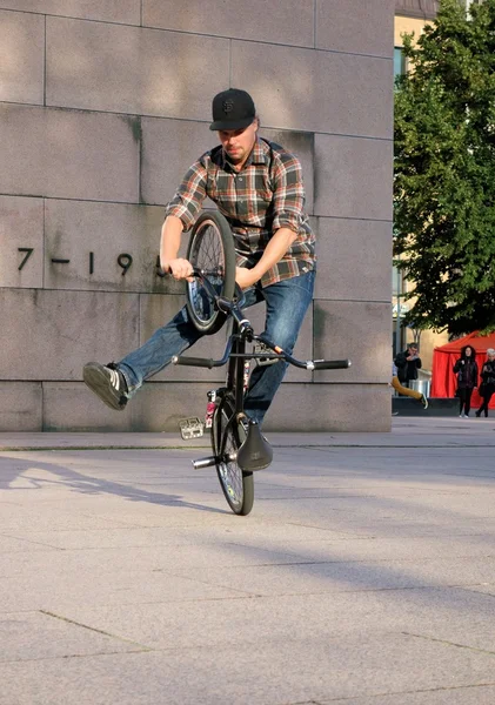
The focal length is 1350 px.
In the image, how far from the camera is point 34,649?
358cm

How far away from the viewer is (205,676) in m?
3.29

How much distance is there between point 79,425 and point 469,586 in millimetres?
10977

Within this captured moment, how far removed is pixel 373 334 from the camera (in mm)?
17109

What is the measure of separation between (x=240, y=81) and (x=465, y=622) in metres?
13.1

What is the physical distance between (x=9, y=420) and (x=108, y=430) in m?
1.15

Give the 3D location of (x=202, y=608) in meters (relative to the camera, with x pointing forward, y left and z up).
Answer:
(4.22, 0.14, -0.80)

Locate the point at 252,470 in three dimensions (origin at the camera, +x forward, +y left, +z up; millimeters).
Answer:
(6465, -23, -566)

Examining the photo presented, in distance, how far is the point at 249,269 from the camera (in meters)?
6.77

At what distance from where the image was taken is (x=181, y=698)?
10.1 ft

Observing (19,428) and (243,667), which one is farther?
(19,428)

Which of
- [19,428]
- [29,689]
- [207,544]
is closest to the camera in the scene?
[29,689]

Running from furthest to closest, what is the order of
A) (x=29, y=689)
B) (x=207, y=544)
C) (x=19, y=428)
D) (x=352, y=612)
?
(x=19, y=428), (x=207, y=544), (x=352, y=612), (x=29, y=689)

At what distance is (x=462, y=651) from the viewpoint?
3.62 m

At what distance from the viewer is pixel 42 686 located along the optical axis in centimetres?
317

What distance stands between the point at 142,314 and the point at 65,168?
193 cm

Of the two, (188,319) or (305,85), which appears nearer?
(188,319)

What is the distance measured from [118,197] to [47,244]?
101 cm

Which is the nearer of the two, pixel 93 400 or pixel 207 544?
pixel 207 544

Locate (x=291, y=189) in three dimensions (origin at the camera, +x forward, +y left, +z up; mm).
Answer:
(6777, -219, 818)

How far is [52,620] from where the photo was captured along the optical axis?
3980mm

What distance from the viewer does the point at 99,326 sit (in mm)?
15617

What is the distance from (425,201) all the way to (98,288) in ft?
82.2
